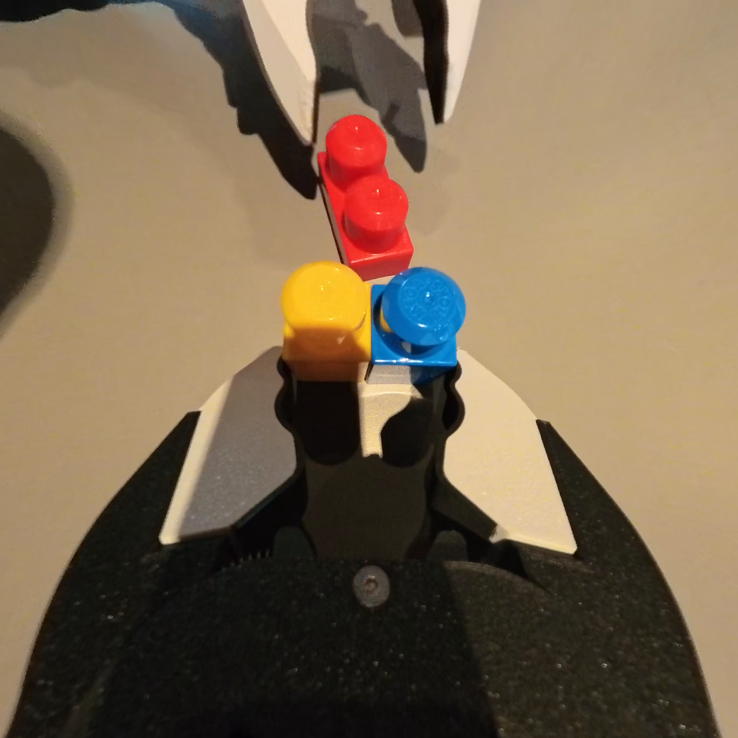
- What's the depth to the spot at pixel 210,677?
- About 0.040 metres
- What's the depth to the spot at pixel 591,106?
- About 0.198 metres
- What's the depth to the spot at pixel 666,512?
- About 0.142 metres
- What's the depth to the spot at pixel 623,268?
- About 0.172 metres
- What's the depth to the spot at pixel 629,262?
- About 0.173 metres
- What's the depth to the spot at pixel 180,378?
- About 0.141 metres
